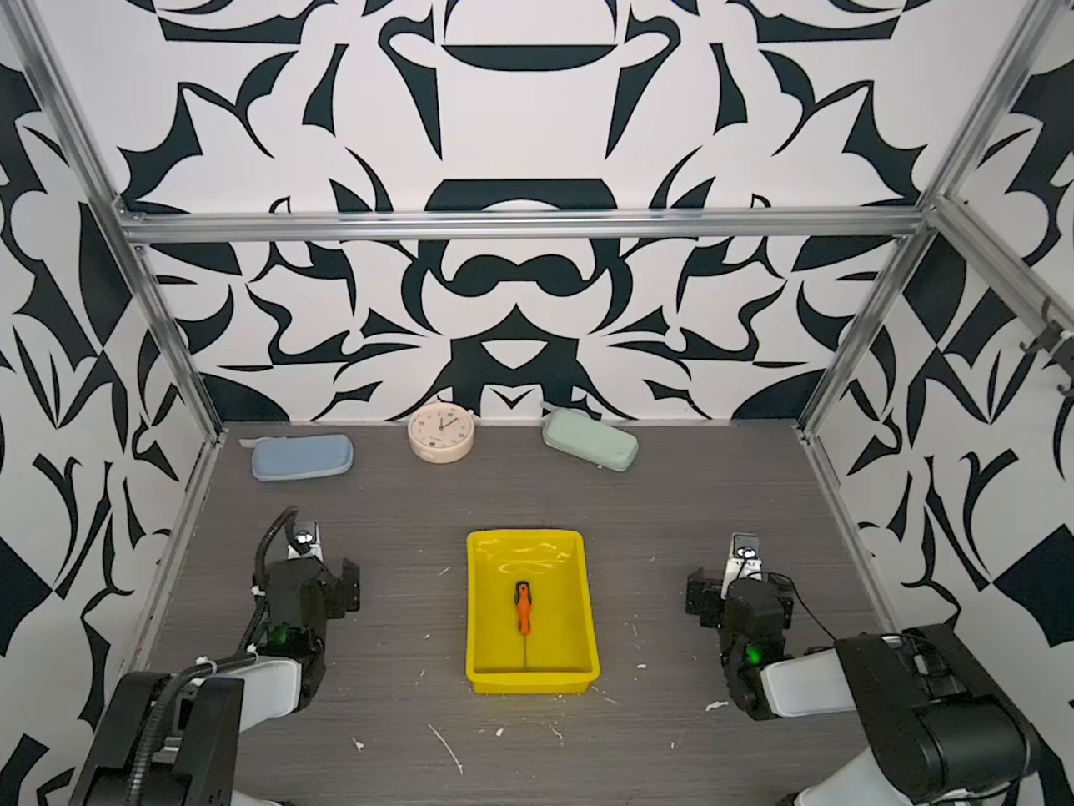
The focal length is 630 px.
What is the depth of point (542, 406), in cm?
125.3
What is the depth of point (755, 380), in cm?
120.1
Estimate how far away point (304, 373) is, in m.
1.186
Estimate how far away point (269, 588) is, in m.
0.705
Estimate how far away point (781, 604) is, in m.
0.728
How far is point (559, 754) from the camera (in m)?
0.852
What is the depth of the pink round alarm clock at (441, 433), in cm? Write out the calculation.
Endpoints: (408, 433), (474, 433)
Real size ≈ 12.6 cm
Size in pixels = 474 - 408 = 66 px
Distance from the camera = focal length × real size / size in pixels = 630 × 12.6 / 66 = 120.3 cm
